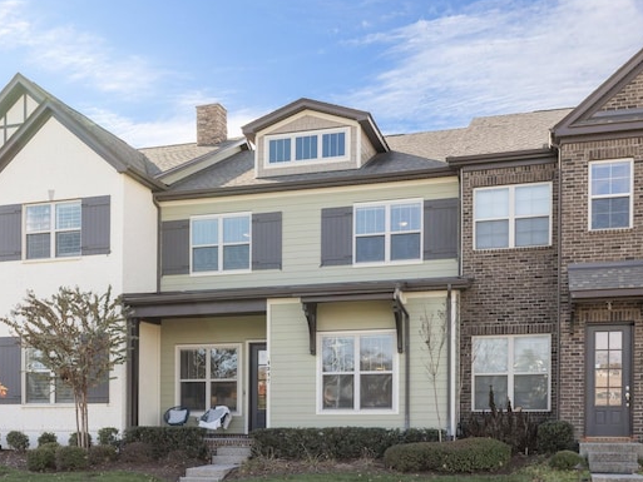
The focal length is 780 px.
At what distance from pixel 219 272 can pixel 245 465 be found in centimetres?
519

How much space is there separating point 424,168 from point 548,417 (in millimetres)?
5757

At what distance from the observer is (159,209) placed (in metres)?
19.2

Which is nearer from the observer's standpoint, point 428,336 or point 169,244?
point 428,336

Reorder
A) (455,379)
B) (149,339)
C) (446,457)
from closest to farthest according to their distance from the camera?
(446,457), (455,379), (149,339)

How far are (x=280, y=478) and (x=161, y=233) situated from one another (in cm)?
766

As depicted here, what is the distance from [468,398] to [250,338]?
5369 millimetres

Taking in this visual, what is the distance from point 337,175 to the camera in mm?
18052

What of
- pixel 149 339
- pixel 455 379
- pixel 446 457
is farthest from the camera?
pixel 149 339

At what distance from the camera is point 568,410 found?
14682mm

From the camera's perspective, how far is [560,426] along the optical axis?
567 inches

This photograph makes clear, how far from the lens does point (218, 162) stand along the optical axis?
21.6m

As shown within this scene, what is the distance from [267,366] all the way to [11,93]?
9.49 m

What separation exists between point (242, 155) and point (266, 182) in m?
3.70

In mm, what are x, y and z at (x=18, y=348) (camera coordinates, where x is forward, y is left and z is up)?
(18084, 7087, -2519)

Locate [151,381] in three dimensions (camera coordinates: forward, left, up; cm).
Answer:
(1834, 402, -331)

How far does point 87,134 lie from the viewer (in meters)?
17.8

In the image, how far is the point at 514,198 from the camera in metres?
16.1

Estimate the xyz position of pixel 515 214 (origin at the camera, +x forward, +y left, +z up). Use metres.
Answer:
(16.08, -3.96, 0.54)

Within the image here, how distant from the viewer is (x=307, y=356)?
16.6 metres

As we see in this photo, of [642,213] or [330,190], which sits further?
[330,190]

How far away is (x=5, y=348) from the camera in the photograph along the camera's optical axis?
18168mm
